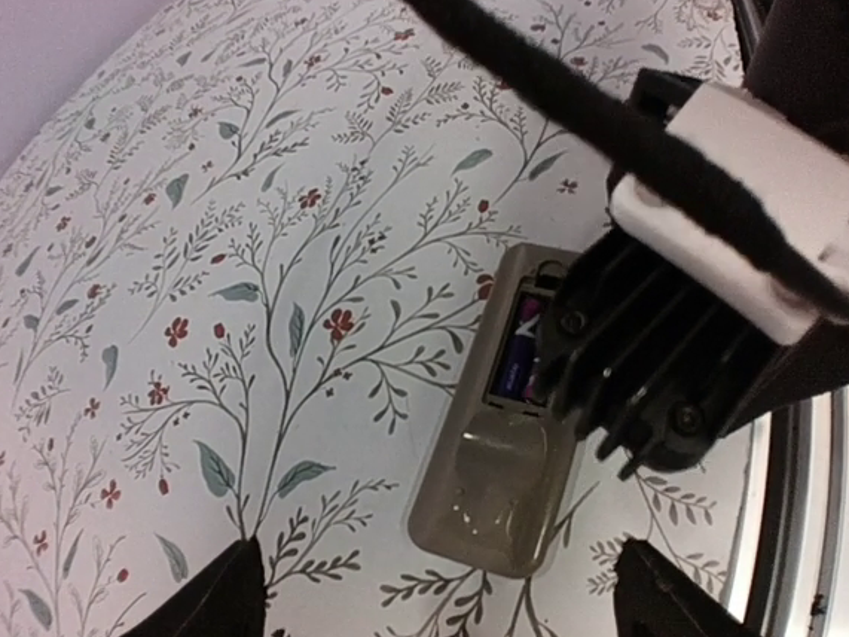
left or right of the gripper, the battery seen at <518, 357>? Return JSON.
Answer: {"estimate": "right"}
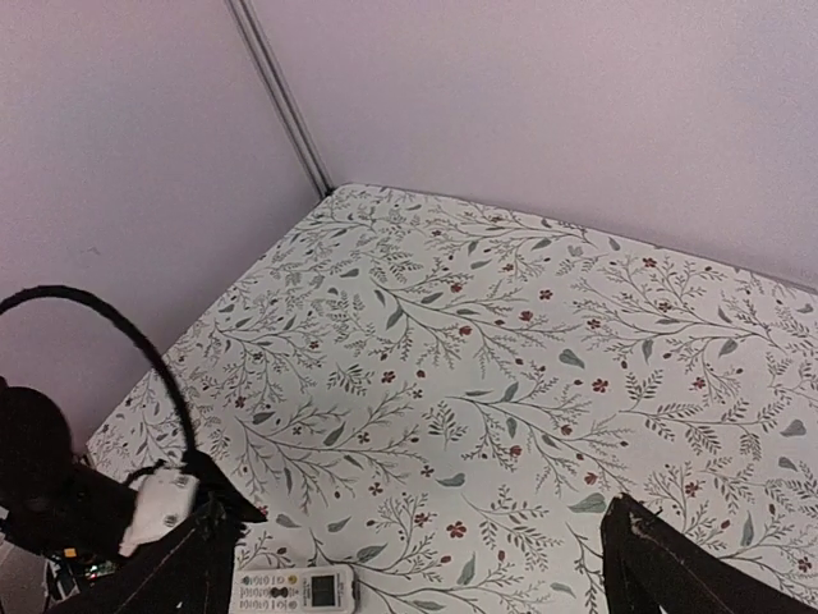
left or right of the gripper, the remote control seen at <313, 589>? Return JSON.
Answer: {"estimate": "left"}
